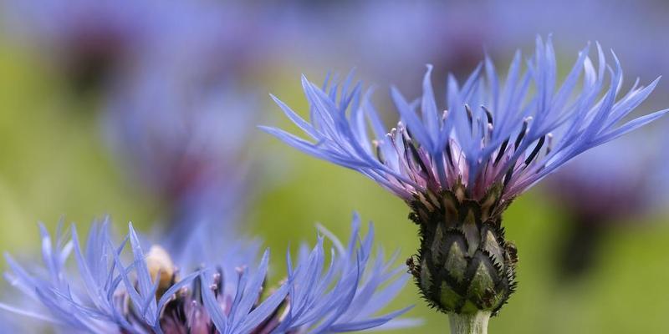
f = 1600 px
Find the distance between the spot at pixel x=571, y=124 and the flower head seen at x=475, y=127.
=> That's roughly 0.7 in.
What's the z-distance of the flower head seen at x=475, y=127 from the camera?
=> I'd estimate 8.7 in.
In this picture, how far from the camera is the spot at pixel x=518, y=180?
=> Around 8.5 in.
